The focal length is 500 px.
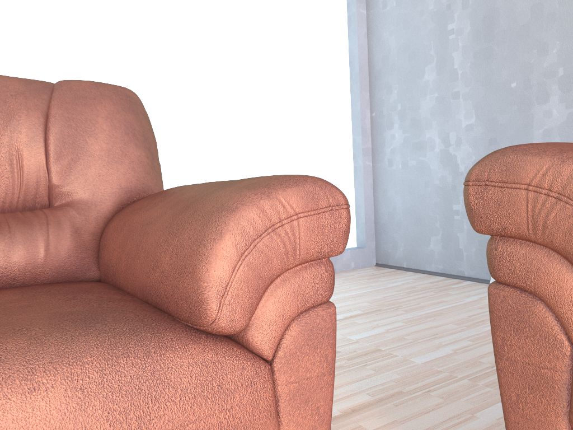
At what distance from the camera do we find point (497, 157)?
2.51ft

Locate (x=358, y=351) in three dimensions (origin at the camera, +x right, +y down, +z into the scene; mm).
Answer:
(258, 490, 1778)

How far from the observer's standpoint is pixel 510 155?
0.75 meters

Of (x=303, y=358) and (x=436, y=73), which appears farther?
(x=436, y=73)

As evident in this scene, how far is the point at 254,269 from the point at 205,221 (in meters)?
0.11

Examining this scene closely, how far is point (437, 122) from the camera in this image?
300 cm

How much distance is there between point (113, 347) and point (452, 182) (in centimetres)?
264

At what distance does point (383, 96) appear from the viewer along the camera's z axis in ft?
11.1

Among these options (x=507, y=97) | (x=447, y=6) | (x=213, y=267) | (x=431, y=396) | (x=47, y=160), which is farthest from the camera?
(x=447, y=6)

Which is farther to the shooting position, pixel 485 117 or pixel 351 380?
pixel 485 117

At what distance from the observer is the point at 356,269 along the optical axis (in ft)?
11.3

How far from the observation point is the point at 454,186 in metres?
2.94

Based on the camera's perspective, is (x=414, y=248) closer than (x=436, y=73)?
No

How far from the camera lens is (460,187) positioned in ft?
9.53

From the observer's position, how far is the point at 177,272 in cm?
74

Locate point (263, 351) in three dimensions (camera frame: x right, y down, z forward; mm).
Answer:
(-34, 200, 724)

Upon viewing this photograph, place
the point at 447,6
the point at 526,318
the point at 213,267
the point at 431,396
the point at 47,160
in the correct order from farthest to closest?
1. the point at 447,6
2. the point at 431,396
3. the point at 47,160
4. the point at 526,318
5. the point at 213,267

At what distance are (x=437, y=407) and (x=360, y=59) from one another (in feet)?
8.68

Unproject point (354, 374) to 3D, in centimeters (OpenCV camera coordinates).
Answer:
(22, 50, 157)

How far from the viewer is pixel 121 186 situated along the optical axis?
1.22 m

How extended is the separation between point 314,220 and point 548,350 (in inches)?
15.2

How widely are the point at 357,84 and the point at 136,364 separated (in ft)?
10.2

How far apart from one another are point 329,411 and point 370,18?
10.4 ft
